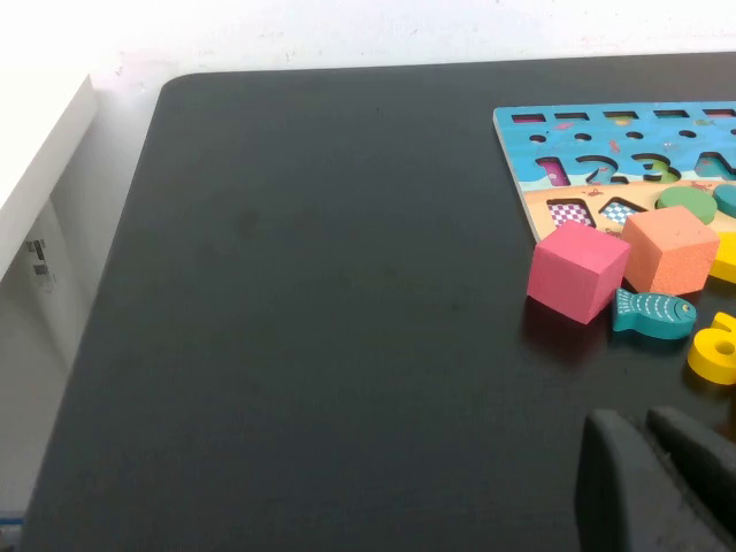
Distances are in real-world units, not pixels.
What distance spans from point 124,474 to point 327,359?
0.11 meters

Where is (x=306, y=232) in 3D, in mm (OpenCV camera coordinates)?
(-40, -32, 435)

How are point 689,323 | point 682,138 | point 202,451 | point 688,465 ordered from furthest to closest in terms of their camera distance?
point 682,138 → point 689,323 → point 202,451 → point 688,465

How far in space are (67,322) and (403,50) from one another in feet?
1.32

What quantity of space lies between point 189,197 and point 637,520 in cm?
42.5

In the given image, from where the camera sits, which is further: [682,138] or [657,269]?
[682,138]

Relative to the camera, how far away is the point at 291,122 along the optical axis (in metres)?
0.55

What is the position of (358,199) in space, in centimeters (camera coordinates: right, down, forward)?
(-0.8, -5.6, 46.4)

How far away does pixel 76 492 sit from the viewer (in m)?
0.29

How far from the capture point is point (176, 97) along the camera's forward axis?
1.919 ft

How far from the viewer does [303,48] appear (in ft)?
2.06

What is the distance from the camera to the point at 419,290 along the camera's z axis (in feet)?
1.28

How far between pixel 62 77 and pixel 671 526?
64.1 cm

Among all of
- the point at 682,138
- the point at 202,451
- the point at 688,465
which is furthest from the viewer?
the point at 682,138

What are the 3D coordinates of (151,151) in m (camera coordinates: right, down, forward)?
(-0.161, -0.097, 0.516)

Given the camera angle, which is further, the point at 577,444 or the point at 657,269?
the point at 657,269

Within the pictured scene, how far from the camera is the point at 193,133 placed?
535mm

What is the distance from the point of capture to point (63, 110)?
21.96 inches

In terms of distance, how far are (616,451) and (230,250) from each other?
350 mm

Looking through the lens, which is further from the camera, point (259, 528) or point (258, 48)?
point (258, 48)

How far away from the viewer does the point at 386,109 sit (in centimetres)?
56.5

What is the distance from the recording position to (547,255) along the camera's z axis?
0.36m

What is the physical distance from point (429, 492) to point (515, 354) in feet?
0.30
